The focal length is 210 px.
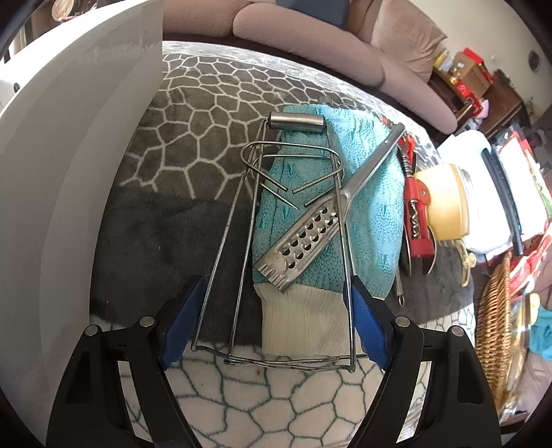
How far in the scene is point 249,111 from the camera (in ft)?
0.64

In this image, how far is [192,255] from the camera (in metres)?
0.13

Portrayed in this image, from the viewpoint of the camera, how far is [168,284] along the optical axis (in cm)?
11.3

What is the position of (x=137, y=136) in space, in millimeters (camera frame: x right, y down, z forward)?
(-116, -73, 143)

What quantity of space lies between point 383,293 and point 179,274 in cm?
13.9

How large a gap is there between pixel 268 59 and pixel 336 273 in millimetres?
326

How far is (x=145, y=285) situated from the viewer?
10.8 centimetres

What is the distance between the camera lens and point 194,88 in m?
0.19

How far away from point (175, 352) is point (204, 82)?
0.829 ft

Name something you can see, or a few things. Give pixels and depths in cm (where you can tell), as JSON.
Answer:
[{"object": "teal glove", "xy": [373, 220], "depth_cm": 14.7}, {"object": "wire tong", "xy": [248, 242]}]

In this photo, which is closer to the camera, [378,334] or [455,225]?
[378,334]

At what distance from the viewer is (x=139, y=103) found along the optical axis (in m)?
0.12

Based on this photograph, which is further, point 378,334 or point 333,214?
point 333,214

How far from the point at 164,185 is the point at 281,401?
17.0 cm

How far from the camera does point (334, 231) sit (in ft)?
0.42

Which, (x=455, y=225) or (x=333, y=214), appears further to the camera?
(x=455, y=225)

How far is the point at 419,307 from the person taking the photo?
16.8cm

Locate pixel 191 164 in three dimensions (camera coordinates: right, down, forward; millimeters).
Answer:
(-63, -44, 151)
